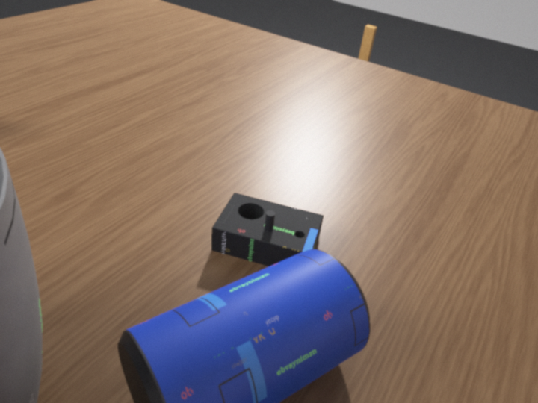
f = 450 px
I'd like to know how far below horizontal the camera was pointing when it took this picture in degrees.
37 deg

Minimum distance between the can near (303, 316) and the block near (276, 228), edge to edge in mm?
25 mm

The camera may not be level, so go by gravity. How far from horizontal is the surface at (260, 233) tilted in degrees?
1 deg

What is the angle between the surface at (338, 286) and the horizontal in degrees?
22 deg

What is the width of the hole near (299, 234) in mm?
8 mm

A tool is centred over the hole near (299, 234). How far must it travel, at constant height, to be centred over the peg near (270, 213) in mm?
23 mm

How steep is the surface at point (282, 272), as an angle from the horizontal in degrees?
21 deg

